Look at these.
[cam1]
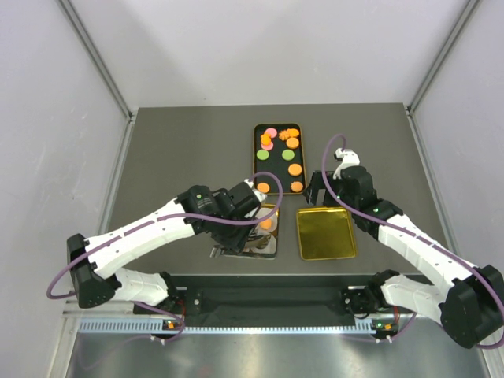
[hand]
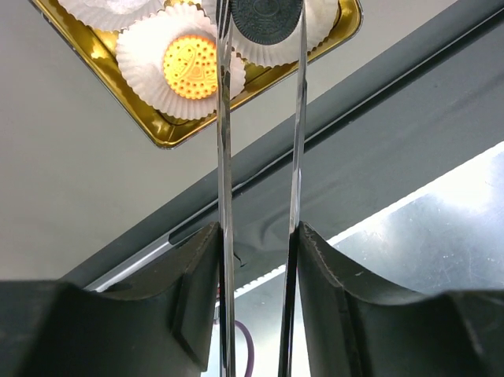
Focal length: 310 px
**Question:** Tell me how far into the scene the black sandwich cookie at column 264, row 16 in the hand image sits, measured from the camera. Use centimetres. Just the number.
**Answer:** 16.3

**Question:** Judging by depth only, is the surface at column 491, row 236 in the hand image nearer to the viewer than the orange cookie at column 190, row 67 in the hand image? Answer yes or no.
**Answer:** no

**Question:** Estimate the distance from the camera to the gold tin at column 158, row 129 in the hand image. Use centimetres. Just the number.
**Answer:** 23.6

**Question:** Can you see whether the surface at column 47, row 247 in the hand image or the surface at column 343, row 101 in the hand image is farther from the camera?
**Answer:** surface at column 47, row 247 in the hand image

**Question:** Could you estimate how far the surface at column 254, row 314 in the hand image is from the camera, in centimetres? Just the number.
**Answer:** 44.2

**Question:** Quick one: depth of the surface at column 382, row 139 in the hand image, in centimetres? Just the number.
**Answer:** 30.4

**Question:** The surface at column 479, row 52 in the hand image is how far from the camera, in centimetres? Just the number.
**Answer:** 26.7

